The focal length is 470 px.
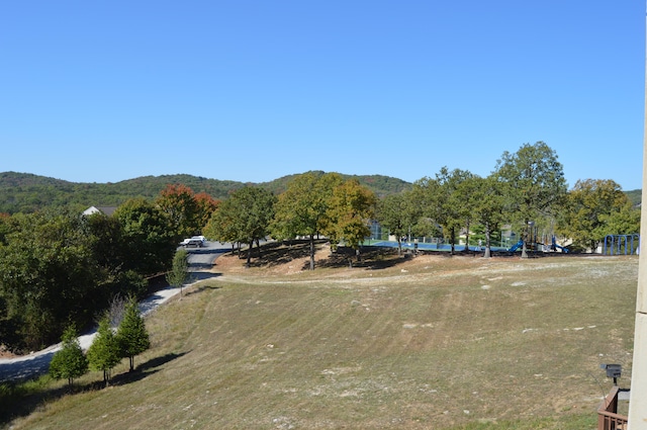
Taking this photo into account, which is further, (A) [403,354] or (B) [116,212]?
(B) [116,212]

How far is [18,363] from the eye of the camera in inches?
1288

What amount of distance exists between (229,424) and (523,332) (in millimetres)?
14293

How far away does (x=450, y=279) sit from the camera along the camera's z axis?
121 ft

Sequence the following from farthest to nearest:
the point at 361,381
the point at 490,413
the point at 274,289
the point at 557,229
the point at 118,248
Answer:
the point at 557,229 → the point at 118,248 → the point at 274,289 → the point at 361,381 → the point at 490,413

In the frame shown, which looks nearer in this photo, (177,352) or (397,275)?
(177,352)

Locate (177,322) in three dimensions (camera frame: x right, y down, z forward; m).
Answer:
(-11.09, 8.13, 35.72)

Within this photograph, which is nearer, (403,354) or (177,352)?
(403,354)

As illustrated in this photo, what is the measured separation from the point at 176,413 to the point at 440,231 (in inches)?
2082

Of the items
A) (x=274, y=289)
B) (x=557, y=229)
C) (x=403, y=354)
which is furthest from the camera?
(x=557, y=229)

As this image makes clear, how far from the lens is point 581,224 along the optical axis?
196ft

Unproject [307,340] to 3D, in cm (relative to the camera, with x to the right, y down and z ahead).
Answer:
(-89, 711, 2667)

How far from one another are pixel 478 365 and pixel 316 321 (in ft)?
44.5

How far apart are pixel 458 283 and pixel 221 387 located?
67.3 feet

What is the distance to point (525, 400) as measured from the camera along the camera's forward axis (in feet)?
45.9

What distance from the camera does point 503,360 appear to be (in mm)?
18484

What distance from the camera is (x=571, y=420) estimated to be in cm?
1180

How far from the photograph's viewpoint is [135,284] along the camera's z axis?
44.1 m

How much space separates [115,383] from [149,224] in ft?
92.8

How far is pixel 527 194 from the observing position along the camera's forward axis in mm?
44500

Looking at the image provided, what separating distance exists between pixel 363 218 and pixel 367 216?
683 mm

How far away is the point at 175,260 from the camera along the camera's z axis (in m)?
40.7

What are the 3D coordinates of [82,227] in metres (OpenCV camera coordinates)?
(-23.15, 1.17, 45.19)
